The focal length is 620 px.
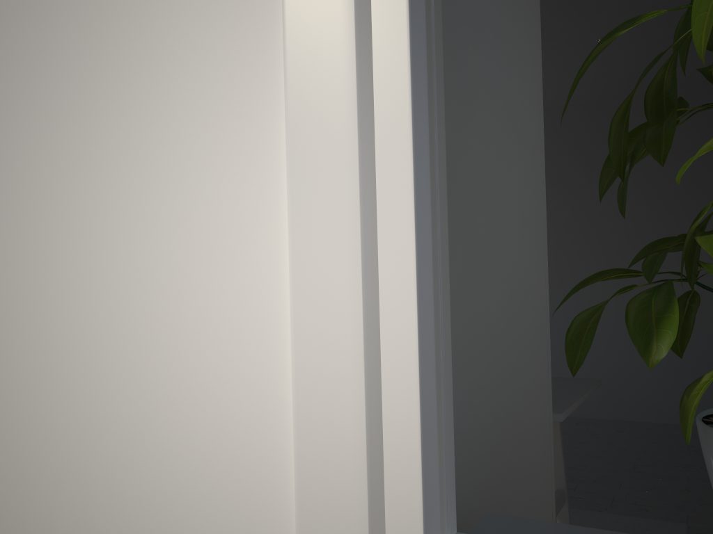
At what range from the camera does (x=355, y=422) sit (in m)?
0.28

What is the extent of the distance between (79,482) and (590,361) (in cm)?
507

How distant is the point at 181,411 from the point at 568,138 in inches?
207

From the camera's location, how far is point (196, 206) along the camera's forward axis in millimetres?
340

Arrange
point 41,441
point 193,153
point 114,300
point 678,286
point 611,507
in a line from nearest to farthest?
point 193,153 < point 114,300 < point 41,441 < point 611,507 < point 678,286

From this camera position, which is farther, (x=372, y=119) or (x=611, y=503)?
(x=611, y=503)

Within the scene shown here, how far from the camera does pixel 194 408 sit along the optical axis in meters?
0.34

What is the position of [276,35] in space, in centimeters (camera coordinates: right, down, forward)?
(-4, -13, 31)

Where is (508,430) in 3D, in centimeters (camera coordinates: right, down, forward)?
(18, 16, 73)

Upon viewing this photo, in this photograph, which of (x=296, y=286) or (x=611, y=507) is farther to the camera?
(x=611, y=507)

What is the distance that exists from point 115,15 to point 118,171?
9 cm

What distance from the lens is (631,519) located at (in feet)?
9.00

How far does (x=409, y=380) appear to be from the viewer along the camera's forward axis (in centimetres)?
27

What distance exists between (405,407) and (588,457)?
3934 mm

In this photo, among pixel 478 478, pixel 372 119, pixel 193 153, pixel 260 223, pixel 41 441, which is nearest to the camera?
pixel 372 119

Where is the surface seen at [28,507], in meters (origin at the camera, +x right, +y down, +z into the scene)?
(-0.22, 0.15, 0.42)

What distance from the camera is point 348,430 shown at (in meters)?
0.29

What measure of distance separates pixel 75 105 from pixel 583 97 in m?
5.14

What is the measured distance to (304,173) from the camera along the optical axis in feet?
0.97

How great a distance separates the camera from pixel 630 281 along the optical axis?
485 centimetres

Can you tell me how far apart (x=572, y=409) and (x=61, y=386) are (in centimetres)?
184

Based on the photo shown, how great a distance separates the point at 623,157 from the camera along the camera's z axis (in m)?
0.41

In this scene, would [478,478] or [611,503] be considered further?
[611,503]
